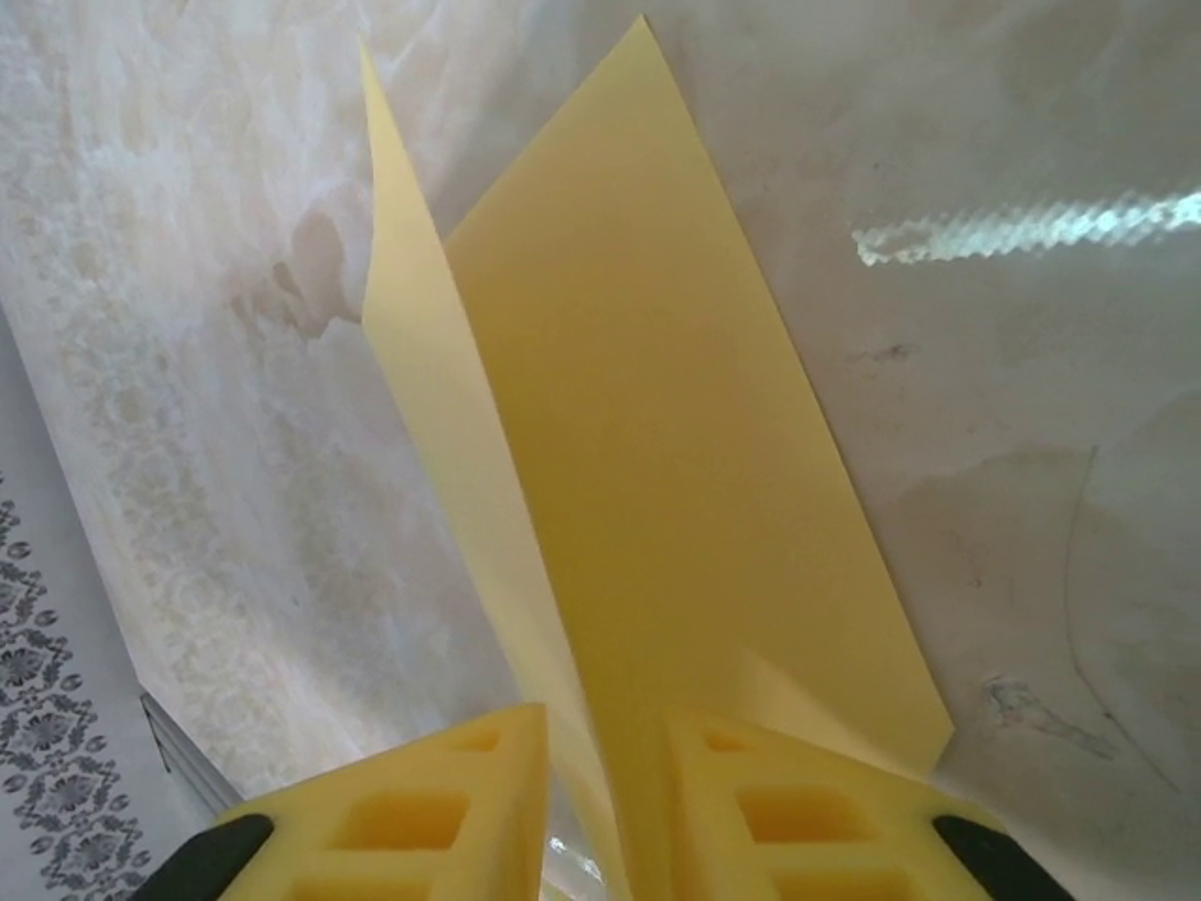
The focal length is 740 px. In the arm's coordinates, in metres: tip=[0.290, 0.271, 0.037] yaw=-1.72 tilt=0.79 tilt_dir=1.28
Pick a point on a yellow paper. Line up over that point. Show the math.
Yellow paper: pixel (715, 577)
Going straight down, the gripper lands at: (725, 652)
Gap right in the picture ≈ -0.003 m
Gap up in the picture ≈ 0.012 m
Picture right, in the arm's axes = (cos(yaw), sin(yaw)) = (cos(-1.72), sin(-1.72)) = (-0.149, -0.989)
Picture up, in the arm's axes = (-sin(yaw), cos(yaw)) = (0.989, -0.149)
Move = gap right × picture right + gap up × picture up = -0.003 × (-0.149, -0.989) + 0.012 × (0.989, -0.149) = (0.012, 0.001) m
New position = tip + move = (0.290, 0.271) + (0.012, 0.001) = (0.302, 0.272) m
Distance to move = √(0.012² + 0.001²) = 0.012 m
Lined up to begin with (within 0.02 m)? 0.012 < 0.02, so yes
